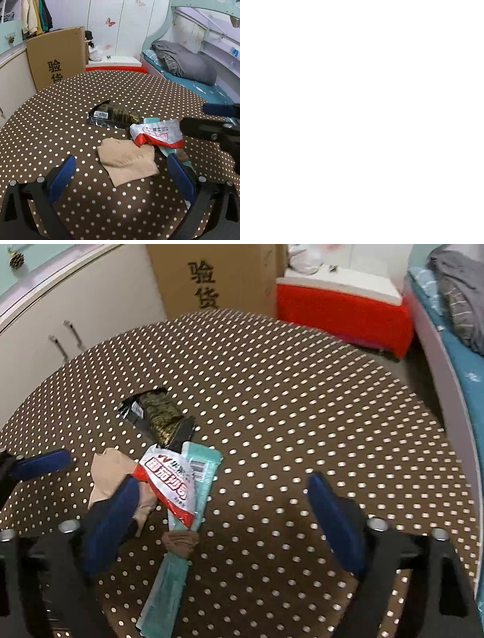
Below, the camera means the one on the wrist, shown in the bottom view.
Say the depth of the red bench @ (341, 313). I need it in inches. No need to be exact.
Estimated at 41 in.
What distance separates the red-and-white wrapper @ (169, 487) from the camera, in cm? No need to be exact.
It's about 15 cm away.
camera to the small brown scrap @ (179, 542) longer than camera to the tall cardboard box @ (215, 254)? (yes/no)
no
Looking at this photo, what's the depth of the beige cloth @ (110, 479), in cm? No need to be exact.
Its depth is about 16 cm.
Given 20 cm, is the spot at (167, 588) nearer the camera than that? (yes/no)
yes
